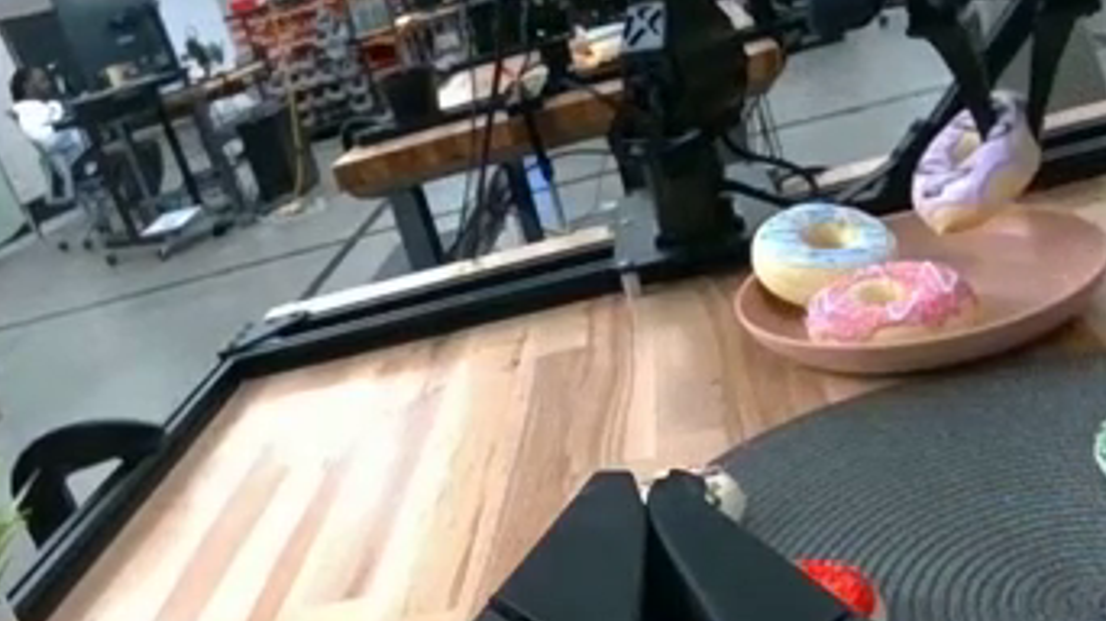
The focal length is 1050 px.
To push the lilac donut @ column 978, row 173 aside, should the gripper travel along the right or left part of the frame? right
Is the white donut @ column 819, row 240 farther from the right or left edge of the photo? left
